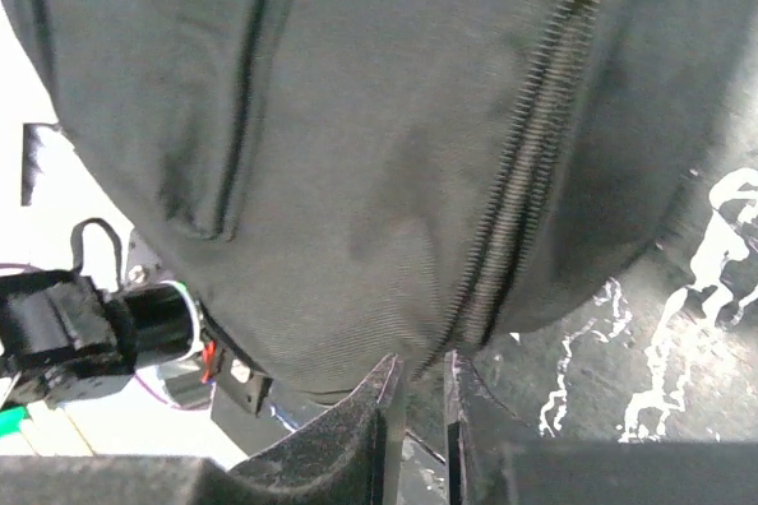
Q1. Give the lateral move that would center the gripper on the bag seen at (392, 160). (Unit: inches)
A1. Approximately 0.4 in left.

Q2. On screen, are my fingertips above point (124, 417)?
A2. Yes.

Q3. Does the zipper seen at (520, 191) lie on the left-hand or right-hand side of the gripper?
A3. Confirmed: right.

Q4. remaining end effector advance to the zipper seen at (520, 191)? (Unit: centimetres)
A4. Around 3.0 cm to go.

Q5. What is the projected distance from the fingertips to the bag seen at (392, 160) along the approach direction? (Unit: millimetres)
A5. Around 73 mm to go.

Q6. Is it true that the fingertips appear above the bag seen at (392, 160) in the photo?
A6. No.

